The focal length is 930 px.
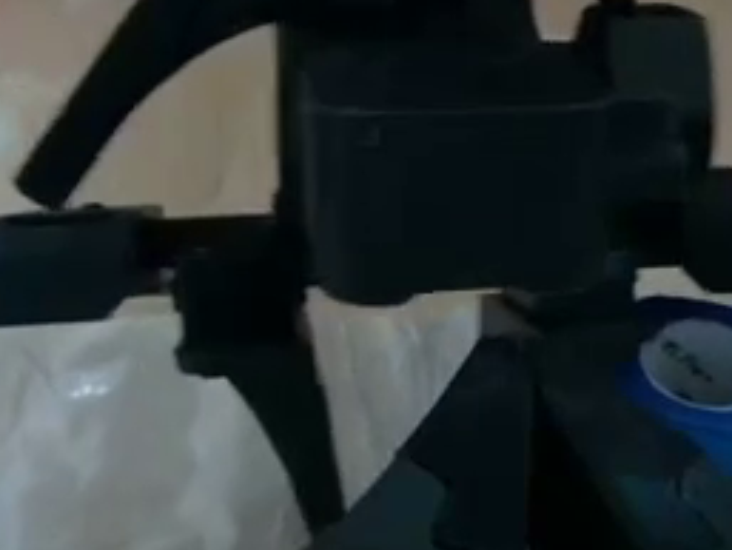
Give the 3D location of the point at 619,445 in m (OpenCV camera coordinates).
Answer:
(0.021, 0.014, 0.076)

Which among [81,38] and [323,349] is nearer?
[323,349]

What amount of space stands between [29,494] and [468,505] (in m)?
0.231

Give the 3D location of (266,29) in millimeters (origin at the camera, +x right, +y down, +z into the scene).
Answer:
(-51, -128, 482)

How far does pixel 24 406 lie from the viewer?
296 mm

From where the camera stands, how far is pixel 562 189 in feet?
0.455

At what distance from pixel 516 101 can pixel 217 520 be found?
163 mm

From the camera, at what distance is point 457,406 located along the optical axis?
0.085 meters

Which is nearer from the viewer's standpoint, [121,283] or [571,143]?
[571,143]

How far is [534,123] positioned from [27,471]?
0.202 m

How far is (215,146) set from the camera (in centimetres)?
40.0

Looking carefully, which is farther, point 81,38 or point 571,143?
point 81,38

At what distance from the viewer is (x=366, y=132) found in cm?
13.4

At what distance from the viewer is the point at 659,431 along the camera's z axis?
78 millimetres

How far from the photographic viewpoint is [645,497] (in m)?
0.067

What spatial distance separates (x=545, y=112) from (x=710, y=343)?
3.98 inches

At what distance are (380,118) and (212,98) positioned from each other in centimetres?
31.4

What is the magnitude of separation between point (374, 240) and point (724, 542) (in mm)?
85

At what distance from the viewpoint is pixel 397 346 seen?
0.980ft

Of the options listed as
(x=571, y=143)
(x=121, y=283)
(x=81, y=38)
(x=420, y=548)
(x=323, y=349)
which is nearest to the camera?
(x=420, y=548)

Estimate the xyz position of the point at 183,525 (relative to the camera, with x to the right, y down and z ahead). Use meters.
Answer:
(-0.048, 0.067, 0.256)

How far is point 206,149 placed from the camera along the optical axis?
1.307 ft

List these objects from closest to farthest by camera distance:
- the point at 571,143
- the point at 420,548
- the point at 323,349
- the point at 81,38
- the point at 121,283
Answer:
the point at 420,548 → the point at 571,143 → the point at 121,283 → the point at 323,349 → the point at 81,38
